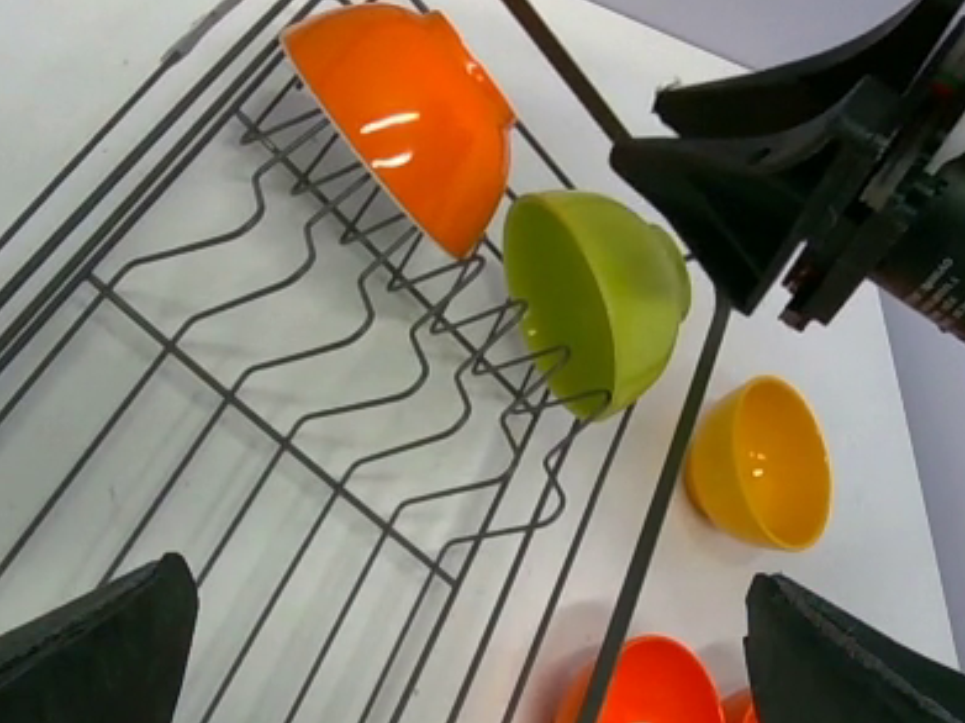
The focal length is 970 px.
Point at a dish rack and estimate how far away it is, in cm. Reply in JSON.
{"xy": [208, 356], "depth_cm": 40.8}
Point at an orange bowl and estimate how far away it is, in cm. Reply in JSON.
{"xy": [391, 72], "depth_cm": 35.7}
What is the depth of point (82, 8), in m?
0.40
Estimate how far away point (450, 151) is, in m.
0.37
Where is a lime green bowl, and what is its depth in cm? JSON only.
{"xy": [598, 277], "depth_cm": 41.0}
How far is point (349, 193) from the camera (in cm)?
46.6
